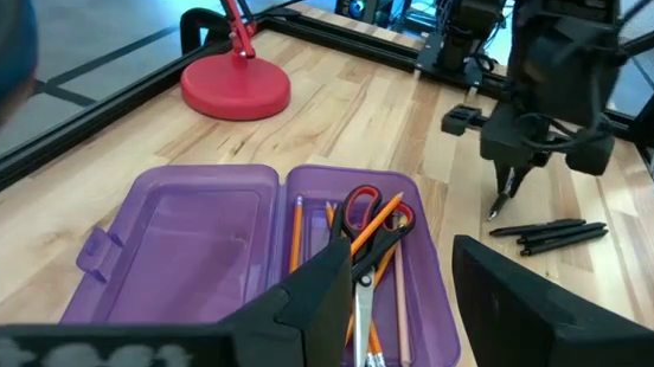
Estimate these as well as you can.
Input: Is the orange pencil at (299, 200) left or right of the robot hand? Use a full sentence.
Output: From the hand's current position, the orange pencil at (299, 200) is to the left.
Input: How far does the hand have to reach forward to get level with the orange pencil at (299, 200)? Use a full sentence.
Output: Only counting the approach direction, the orange pencil at (299, 200) is forward of the fingertip plane by 11.0 in.
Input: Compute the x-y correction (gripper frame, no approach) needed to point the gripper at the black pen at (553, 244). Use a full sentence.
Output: The sideways and vertical offset from the gripper's axis to the black pen at (553, 244) is 7.8 in right and 6.1 in down.
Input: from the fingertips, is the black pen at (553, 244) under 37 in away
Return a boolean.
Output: True
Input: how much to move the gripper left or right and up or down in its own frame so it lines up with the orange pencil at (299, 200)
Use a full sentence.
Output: The sideways and vertical offset from the gripper's axis to the orange pencil at (299, 200) is 3.4 in left and 3.8 in down.
